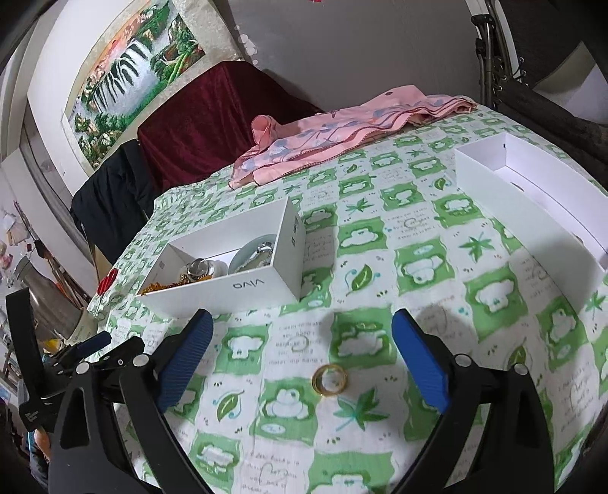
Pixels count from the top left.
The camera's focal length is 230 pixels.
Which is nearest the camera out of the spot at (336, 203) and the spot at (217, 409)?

the spot at (217, 409)

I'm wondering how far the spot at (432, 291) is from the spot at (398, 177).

about 16.2 cm

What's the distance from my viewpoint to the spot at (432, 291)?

about 13.8 cm

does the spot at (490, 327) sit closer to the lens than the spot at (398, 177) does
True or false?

true

